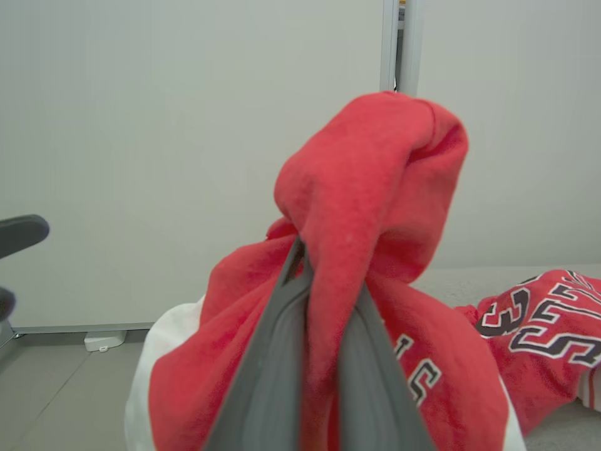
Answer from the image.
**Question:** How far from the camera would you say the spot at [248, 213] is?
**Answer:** 713 millimeters

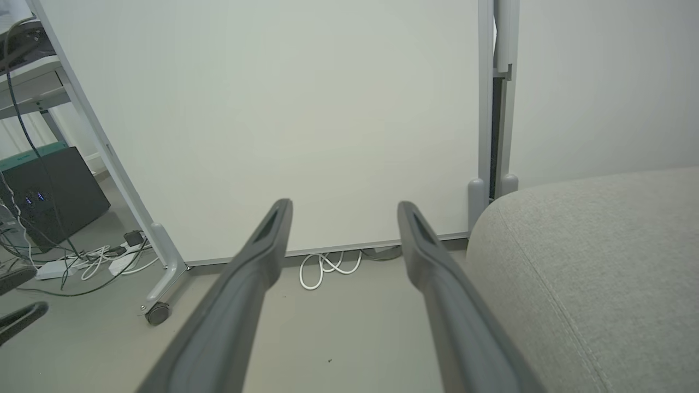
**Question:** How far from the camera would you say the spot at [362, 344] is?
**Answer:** 608 millimeters

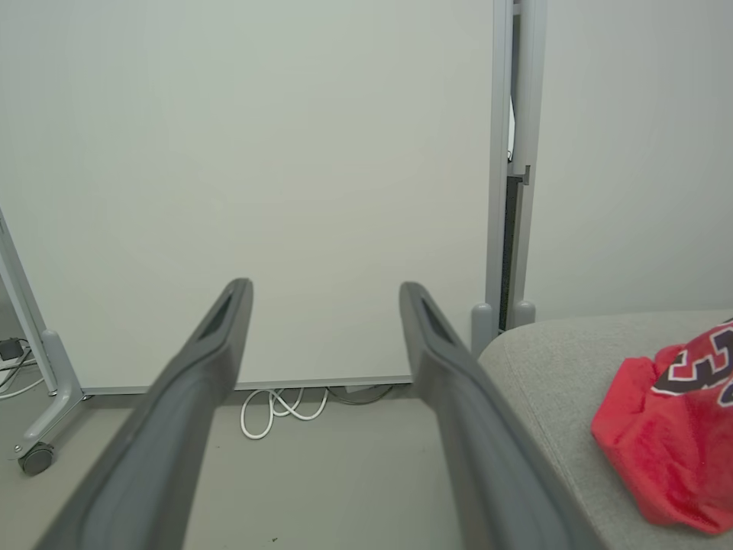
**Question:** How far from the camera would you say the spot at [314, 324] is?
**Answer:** 782 millimeters

